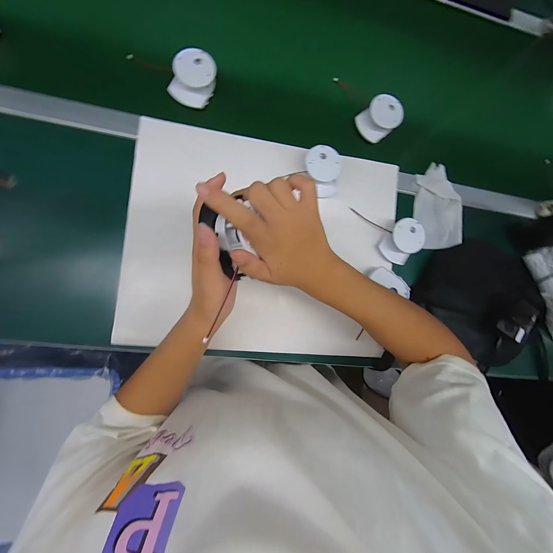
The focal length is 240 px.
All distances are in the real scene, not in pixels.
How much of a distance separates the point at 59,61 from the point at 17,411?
0.94 metres

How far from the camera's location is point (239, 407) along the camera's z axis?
0.28 m

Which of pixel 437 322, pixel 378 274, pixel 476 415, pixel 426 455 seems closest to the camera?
pixel 426 455

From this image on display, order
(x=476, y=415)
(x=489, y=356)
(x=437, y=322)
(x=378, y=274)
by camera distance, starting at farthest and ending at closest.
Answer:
(x=489, y=356)
(x=378, y=274)
(x=437, y=322)
(x=476, y=415)

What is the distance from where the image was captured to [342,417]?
0.27 meters

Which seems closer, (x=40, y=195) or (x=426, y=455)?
(x=426, y=455)

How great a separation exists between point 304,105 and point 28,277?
1.03m

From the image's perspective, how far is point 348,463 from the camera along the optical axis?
20.9 centimetres

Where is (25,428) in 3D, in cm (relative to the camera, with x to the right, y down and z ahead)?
(-74.5, 45.2, 70.5)

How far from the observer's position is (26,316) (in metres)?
0.53

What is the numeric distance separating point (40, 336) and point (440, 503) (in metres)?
0.78

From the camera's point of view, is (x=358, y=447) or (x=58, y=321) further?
(x=58, y=321)

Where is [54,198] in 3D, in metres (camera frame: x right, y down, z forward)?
(-0.515, -0.181, 0.552)

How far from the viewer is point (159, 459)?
0.759ft

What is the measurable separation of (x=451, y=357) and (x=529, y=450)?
0.85m

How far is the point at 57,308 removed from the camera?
0.59 metres

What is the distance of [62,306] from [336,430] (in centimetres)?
70.1

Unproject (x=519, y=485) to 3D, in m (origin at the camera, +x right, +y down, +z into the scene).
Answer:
(0.196, 0.168, 0.192)

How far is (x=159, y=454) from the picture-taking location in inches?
9.36

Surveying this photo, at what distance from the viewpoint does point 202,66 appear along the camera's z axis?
0.39m

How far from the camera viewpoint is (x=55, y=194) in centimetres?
55.0

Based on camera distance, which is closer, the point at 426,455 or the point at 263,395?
the point at 426,455

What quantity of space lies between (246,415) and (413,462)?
163mm
